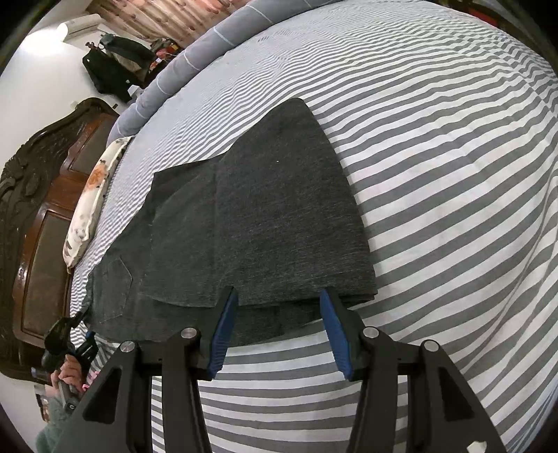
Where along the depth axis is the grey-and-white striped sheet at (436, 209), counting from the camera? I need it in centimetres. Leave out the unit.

11.8

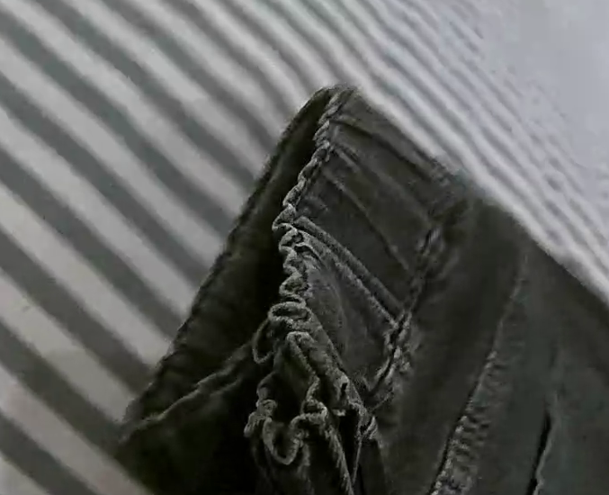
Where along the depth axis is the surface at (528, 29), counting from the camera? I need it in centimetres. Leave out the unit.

35.5

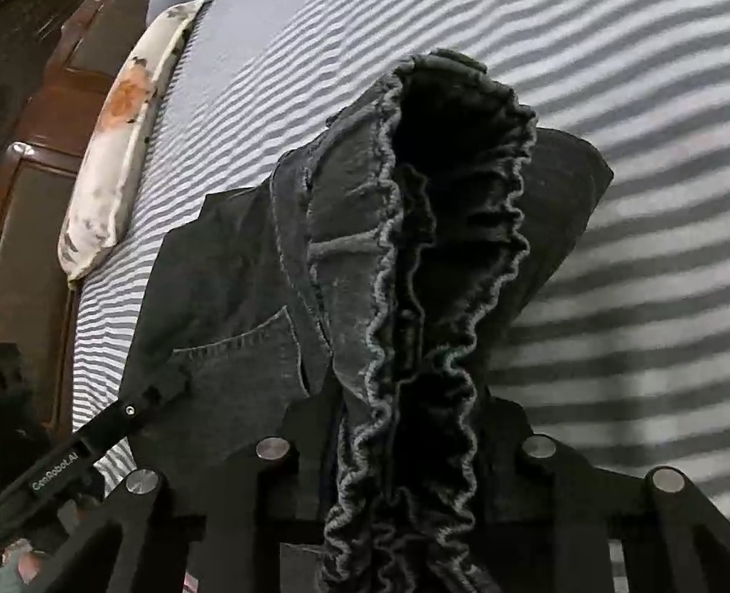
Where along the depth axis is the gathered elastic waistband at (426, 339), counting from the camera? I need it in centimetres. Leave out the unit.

8.9

